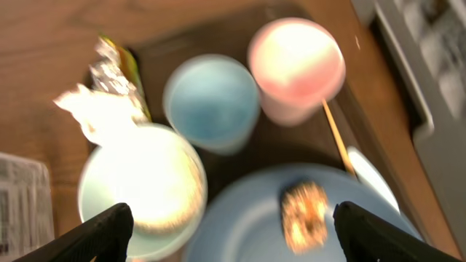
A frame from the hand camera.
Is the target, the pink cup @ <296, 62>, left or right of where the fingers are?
right
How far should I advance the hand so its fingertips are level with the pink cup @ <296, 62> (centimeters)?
16.6
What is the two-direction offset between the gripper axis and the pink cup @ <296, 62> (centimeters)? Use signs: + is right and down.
(6.1, -3.1)
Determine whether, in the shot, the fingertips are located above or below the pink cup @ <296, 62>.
below
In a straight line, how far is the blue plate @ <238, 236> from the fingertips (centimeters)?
15.2
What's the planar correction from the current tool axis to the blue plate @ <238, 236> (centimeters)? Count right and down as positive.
(0.4, 12.2)
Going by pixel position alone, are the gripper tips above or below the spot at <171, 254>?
above
